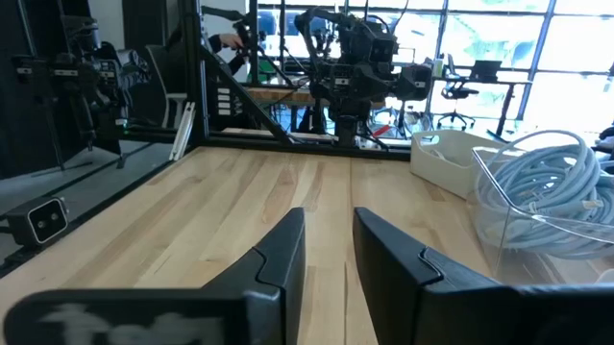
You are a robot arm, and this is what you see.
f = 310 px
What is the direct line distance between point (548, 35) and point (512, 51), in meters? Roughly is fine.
Straight line: 0.39 meters.
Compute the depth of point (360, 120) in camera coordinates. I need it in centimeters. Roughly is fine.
Approximately 73 centimeters.
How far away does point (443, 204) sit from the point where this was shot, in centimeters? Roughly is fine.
Roughly 53 centimeters.
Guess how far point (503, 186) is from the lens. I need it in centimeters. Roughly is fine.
46 centimeters or so.
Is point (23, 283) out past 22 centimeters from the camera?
yes
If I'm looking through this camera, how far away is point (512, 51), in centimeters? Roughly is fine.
Maybe 384 centimeters.
